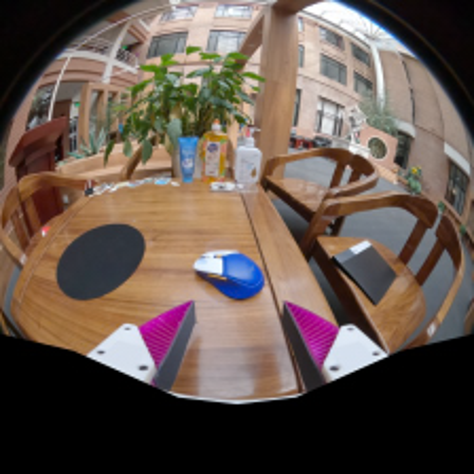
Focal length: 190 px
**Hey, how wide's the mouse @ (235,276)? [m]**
0.064 meters

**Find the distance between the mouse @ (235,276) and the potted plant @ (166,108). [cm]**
98.1 centimeters

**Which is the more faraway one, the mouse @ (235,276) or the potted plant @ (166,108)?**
The potted plant

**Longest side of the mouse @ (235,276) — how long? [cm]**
9.7 centimeters

